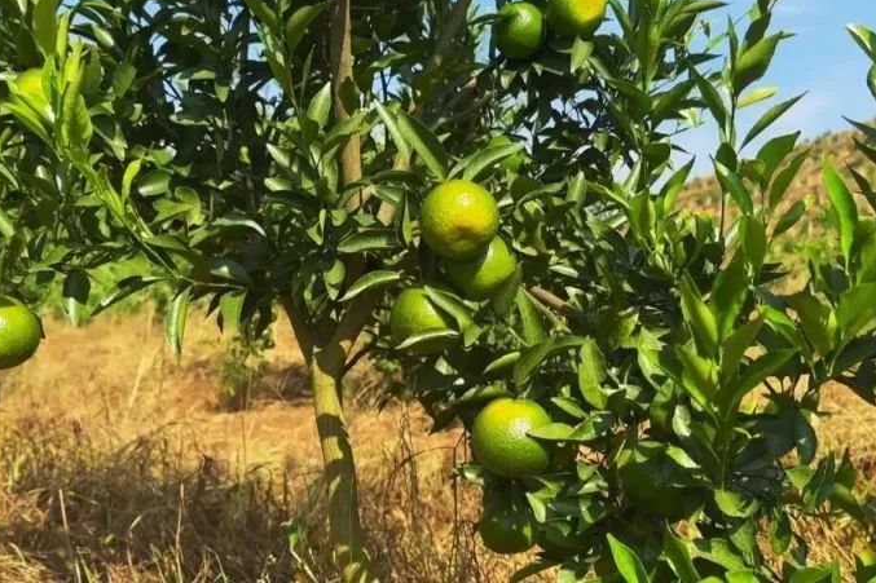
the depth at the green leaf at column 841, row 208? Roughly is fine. Estimated at 86 cm.
